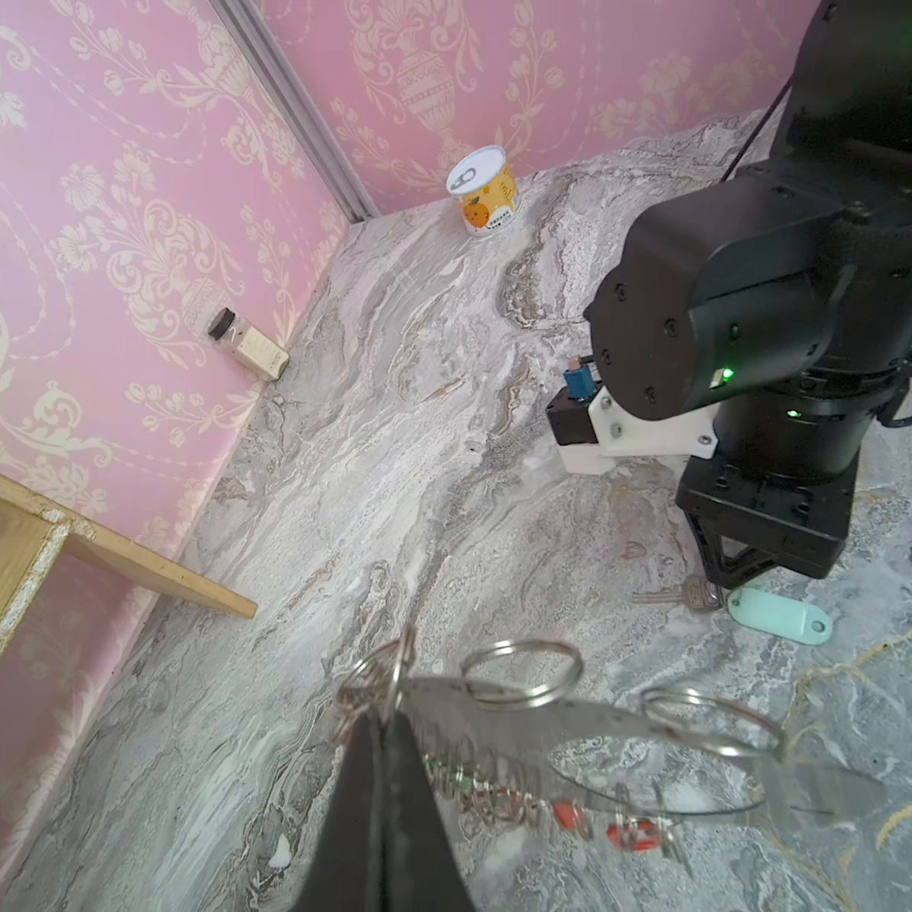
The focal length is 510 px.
Query: Does moving the green tag at [762, 609] to where the can at [483, 185] is mean moving it farther from the camera or closer to the camera?
(1) farther
(2) closer
Result: 1
Query: Taking the green tag at [762, 609] as the reference point, is the can at [483, 185] to the right or to the left in the picture?
(1) right
(2) left
Result: 2
Query: relative to the can at [483, 185], is the green tag at [762, 609] down or up in the photo
(1) up
(2) down
Result: 2
Query: Compared with 3.1 cm, is the can at [483, 185] narrower?
(1) Yes
(2) No
Result: 2
